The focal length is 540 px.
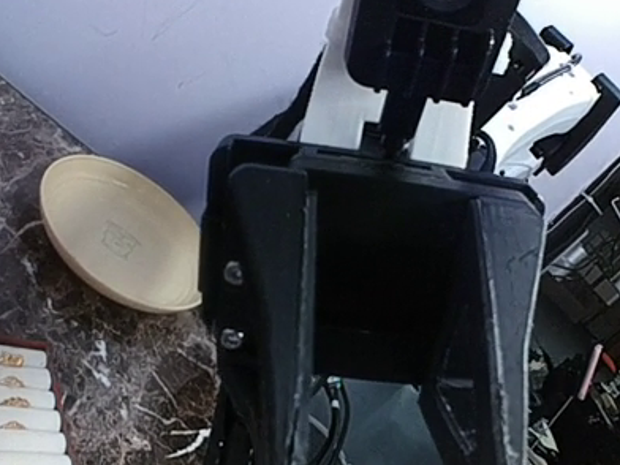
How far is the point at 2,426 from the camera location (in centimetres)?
26.5

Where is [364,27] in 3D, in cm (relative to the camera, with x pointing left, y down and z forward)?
(-1.2, -4.6, 11.6)

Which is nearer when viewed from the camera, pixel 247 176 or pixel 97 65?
pixel 247 176

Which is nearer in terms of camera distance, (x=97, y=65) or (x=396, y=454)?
(x=396, y=454)

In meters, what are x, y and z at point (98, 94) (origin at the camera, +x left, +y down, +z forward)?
(0.270, -0.177, 0.645)

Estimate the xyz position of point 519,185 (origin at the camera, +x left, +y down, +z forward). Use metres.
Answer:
(-0.065, -0.015, 0.160)

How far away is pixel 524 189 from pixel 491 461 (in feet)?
0.307

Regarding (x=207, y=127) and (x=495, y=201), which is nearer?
(x=495, y=201)

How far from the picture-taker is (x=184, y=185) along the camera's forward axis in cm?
69.6

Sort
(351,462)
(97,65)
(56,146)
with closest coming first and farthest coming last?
(351,462) < (56,146) < (97,65)

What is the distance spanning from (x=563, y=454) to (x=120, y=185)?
335.0 centimetres

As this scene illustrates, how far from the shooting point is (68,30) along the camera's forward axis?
612mm

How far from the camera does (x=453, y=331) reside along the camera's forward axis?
5.78 inches

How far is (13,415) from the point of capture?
27.6cm

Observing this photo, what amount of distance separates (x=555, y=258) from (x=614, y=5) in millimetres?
351

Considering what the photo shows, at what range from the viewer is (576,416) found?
294.1cm

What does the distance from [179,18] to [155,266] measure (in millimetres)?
302

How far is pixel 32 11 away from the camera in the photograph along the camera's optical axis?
1.966 ft

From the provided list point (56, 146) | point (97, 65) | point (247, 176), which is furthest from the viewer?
point (97, 65)

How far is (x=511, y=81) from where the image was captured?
0.217 meters

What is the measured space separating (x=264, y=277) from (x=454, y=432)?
0.199 ft

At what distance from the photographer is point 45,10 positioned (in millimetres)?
599

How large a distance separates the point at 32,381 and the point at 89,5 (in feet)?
1.590
